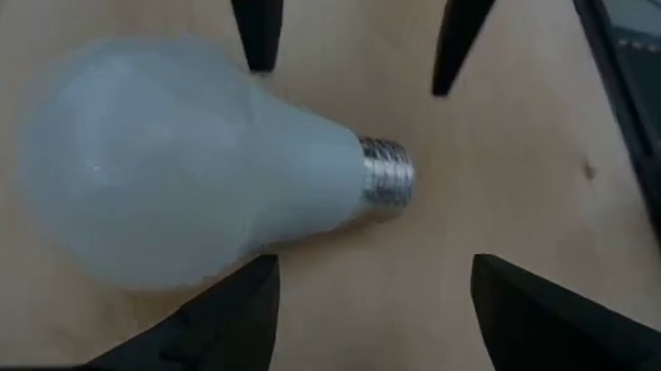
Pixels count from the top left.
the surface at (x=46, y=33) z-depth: 16 centimetres
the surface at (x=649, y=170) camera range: 18 centimetres
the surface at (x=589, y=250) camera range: 16 centimetres
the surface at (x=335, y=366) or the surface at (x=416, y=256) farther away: The surface at (x=416, y=256)
